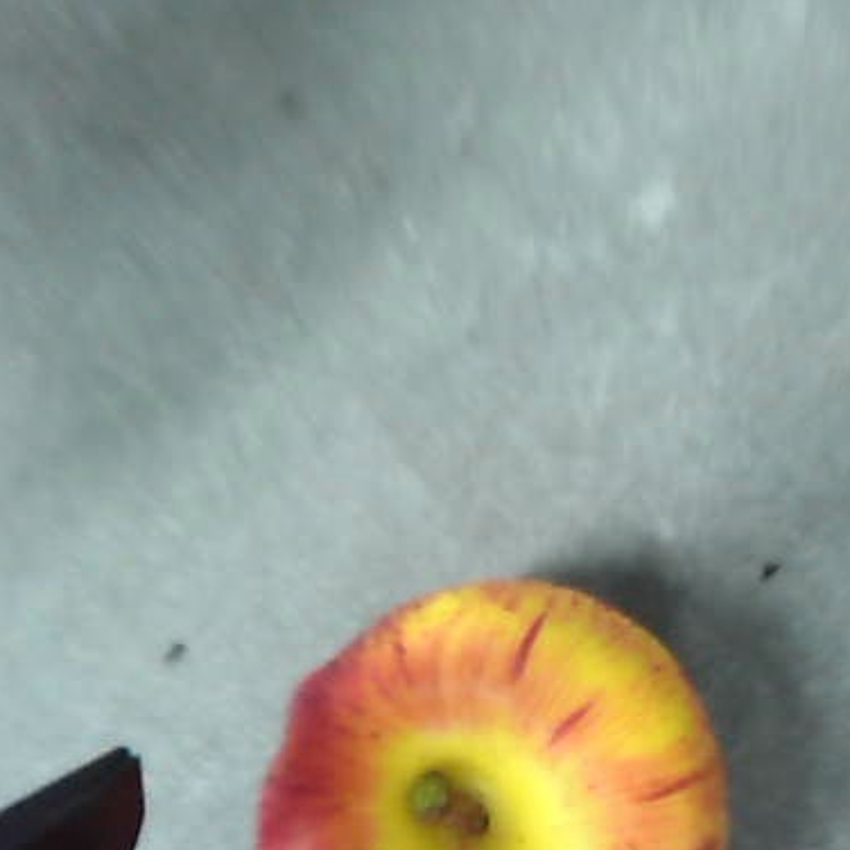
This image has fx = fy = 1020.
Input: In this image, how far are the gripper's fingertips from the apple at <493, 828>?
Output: 20 mm
